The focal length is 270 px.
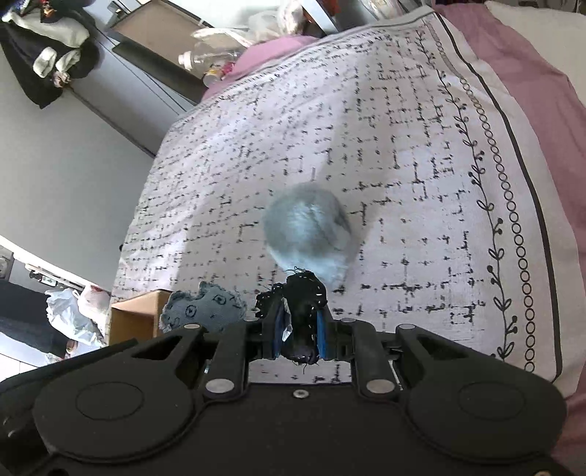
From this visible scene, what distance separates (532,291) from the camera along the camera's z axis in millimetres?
164

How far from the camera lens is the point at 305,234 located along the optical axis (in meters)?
0.201

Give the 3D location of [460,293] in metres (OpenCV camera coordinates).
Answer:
(0.132, 0.043, 0.196)

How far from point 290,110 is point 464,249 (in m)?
0.338

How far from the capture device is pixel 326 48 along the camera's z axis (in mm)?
439

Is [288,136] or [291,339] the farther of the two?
[288,136]

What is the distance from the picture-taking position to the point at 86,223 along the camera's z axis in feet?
3.762

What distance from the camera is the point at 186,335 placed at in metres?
0.082

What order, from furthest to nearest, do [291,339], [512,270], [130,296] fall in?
[130,296] > [512,270] > [291,339]

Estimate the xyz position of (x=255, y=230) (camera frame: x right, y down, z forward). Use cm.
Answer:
(-5.6, -1.3, 33.0)

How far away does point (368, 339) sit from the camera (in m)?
0.081

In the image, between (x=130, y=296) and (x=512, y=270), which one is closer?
(x=512, y=270)

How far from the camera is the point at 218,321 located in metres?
0.180

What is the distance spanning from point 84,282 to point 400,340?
162.3cm

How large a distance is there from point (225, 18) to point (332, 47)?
72.8cm

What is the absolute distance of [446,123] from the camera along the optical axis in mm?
258

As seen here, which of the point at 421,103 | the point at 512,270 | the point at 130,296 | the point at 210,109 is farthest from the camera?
the point at 210,109

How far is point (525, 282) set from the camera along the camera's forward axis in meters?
0.170

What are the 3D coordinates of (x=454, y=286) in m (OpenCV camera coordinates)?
(0.128, 0.038, 0.201)

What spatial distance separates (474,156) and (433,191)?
0.063 meters

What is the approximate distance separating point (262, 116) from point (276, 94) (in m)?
0.058

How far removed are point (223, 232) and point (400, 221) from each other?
0.771ft

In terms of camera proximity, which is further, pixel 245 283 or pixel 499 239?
pixel 245 283
